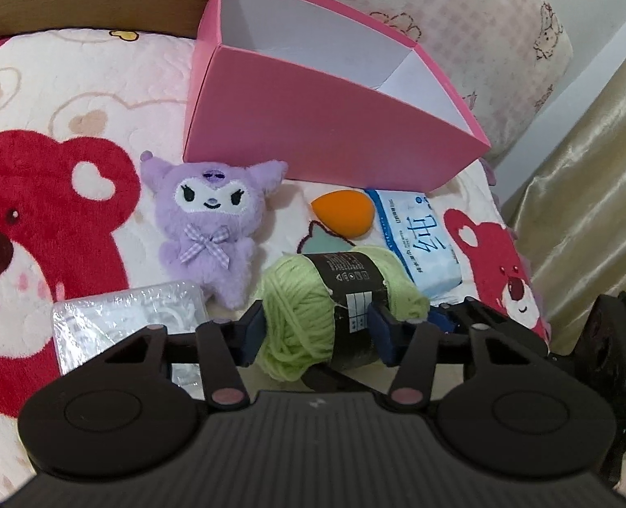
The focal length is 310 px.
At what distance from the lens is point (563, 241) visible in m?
0.587

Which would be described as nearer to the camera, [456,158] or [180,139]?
[180,139]

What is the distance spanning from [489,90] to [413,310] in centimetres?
47.9

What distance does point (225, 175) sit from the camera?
191 millimetres

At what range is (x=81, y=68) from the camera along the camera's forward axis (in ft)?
0.612

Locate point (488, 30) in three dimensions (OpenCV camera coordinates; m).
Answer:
(0.277, -0.347, 0.322)

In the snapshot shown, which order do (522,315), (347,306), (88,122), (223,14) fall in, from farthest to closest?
(522,315), (223,14), (88,122), (347,306)

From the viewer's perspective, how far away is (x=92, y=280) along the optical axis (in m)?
0.149

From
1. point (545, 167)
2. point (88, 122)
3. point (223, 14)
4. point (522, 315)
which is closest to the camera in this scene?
point (88, 122)

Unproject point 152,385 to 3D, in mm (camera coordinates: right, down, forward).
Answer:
(-38, 32, 61)

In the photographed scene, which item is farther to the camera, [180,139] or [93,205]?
[180,139]

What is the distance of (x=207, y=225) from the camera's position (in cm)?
17.5

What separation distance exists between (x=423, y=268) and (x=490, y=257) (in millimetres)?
163

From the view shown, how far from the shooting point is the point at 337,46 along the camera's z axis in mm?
325

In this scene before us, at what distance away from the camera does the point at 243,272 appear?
0.597ft

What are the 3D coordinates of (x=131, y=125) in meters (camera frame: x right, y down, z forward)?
(-0.149, -0.103, 0.201)

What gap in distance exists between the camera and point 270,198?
242 mm

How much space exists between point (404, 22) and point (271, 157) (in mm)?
304

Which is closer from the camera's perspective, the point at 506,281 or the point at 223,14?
the point at 223,14

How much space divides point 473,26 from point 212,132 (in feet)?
1.416

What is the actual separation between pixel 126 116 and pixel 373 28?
30.6 cm

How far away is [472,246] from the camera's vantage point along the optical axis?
1.153 feet

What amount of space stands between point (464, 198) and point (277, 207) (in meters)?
0.292
